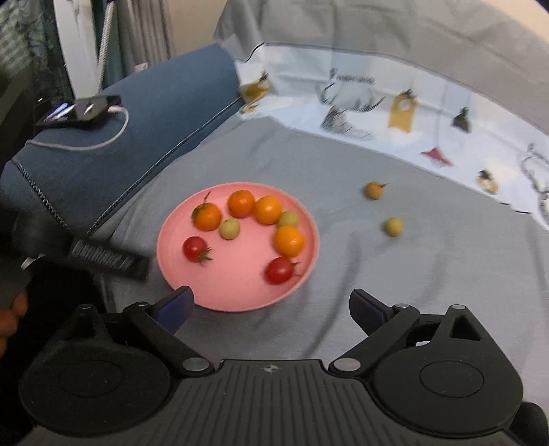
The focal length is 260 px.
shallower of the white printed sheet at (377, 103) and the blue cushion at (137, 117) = The blue cushion.
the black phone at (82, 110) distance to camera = 27.2 cm.
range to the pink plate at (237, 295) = 28.2 cm.
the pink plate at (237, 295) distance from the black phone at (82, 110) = 34.9 cm.
